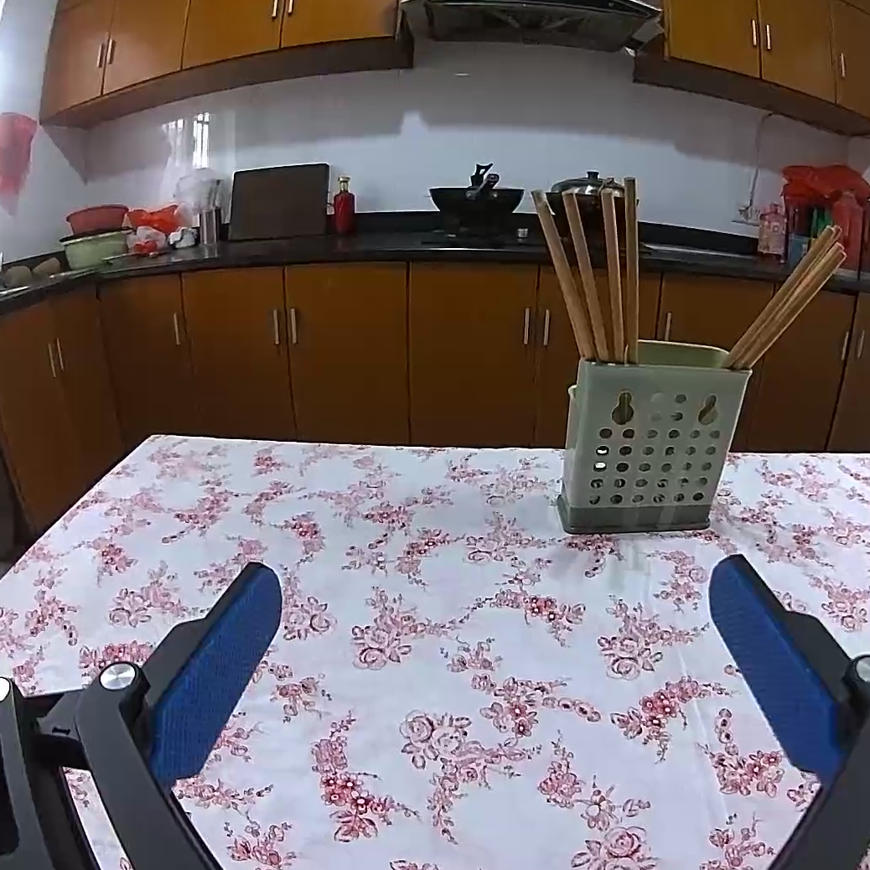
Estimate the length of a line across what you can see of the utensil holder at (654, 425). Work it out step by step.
Physical span ≈ 15.5 cm
Edge pixels: (643, 531), (664, 342)
Span in the image = √((664 - 643)² + (531 - 342)²) = 190 px
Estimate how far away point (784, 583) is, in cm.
33.6
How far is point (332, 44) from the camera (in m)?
1.334
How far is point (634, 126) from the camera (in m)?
1.788
